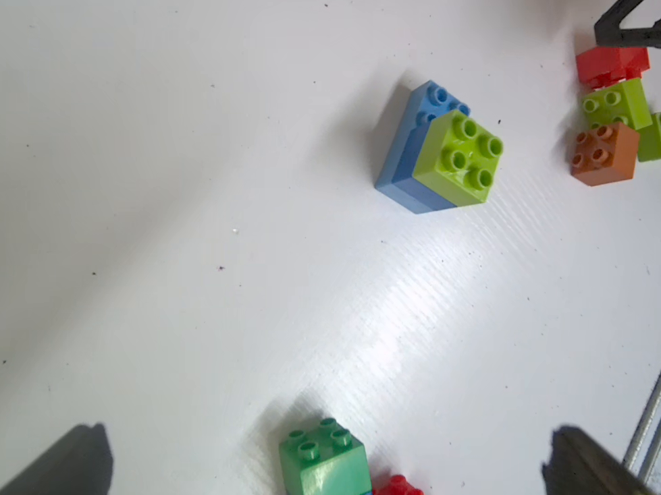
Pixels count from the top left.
Input: Based on this photo, what's the distance between the spot at (372,396) and the spot at (121,362)?
Options: 5.9 cm | 12.4 cm | 2.8 cm
Output: 12.4 cm
Input: Quick one: depth of the spot at (121,362)?
Options: 43.4 cm | 20.2 cm
Output: 20.2 cm
Input: Distance from camera to the spot at (418,298) minus distance to the spot at (59,7): what is it?
Options: 3.6 cm | 6.8 cm | 13.0 cm
Output: 6.8 cm
Input: does the spot at (203,75) sit closer to the lens than the spot at (376,30) does
Options: Yes | No
Output: Yes
Input: Compare the depth of the spot at (578,171) and the spot at (372,396). Which is farther?
Options: the spot at (372,396) | the spot at (578,171)
Output: the spot at (578,171)
Input: Calculate the distance from the spot at (418,298) to the spot at (59,7).
Options: 22.4 cm | 46.9 cm
Output: 22.4 cm
